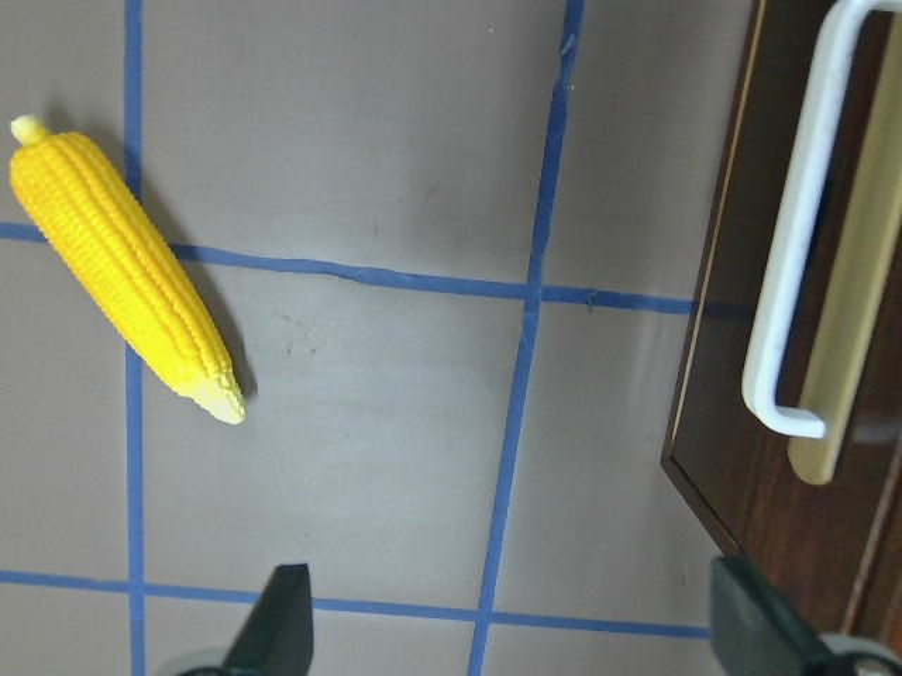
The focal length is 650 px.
up-down alignment to the white handle, tool frame - Up by 5.6 inches.
Wrist-cam up/down from the gripper's centerline toward the corn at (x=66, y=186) - Up.
sideways alignment to the white handle - Right by 4.7 inches.
the white handle axial distance ahead of gripper - 3.5 inches.
hand lateral shift for the corn - Left by 8.4 inches.
remaining stroke from the gripper tips to the corn - 7.4 inches.
